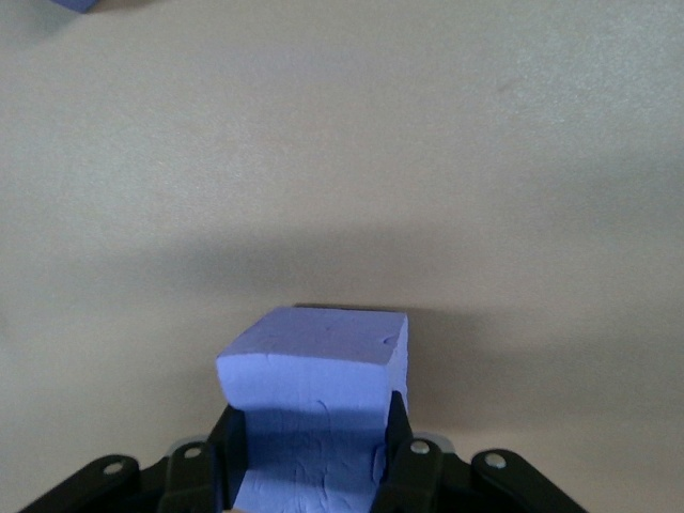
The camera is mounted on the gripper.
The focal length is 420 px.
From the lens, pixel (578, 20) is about 15.3 cm away.
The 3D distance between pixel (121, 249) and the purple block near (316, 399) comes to 14.2 cm.
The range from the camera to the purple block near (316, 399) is 13.2 cm.
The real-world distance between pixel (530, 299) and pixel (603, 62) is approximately 9.6 cm.
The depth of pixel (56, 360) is 23.6 cm.
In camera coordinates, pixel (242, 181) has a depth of 19.2 cm.
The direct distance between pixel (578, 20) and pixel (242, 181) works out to 15.0 cm.
